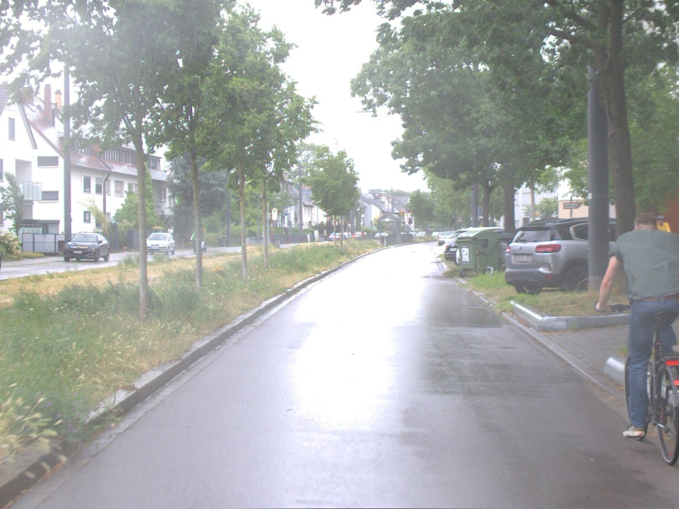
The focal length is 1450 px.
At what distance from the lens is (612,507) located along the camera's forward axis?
327 inches

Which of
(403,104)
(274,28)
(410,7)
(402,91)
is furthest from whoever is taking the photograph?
(402,91)

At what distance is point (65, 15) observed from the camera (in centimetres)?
1888

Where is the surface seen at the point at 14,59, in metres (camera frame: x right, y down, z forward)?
(-4.39, -2.61, 19.66)

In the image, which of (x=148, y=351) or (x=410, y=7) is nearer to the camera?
(x=148, y=351)

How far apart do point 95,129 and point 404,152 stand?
5426 cm

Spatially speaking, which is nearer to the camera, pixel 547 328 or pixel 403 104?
pixel 547 328

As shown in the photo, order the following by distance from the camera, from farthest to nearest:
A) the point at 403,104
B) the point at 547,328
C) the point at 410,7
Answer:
the point at 403,104
the point at 410,7
the point at 547,328

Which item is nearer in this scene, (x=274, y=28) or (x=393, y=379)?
(x=393, y=379)

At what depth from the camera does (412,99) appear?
44849mm

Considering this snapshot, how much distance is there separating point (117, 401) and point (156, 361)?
3.23 metres

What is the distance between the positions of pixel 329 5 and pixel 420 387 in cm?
1235

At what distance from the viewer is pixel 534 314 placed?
81.1 feet

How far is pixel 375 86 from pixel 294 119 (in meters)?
15.2

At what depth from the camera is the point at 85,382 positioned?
12049 millimetres

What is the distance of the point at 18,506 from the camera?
794 centimetres

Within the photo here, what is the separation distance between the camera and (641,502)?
9633mm

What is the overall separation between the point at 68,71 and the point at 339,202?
5538 centimetres

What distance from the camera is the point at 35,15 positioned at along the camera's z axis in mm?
19325

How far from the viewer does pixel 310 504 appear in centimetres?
809

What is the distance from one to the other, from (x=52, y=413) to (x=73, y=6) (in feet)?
31.8

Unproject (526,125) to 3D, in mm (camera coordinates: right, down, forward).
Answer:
(5010, -3431, 38981)

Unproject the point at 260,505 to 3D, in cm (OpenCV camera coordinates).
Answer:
(-44, 140, 816)
